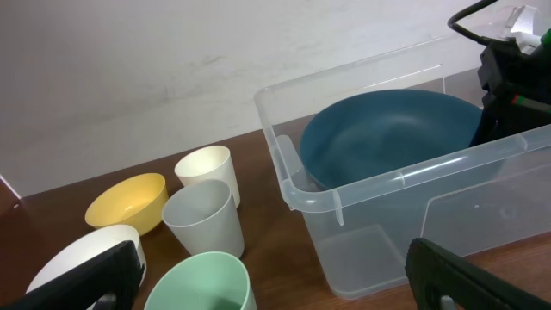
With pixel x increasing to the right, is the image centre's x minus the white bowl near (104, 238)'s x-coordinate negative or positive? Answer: positive
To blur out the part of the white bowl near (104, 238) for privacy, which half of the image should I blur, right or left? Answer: left
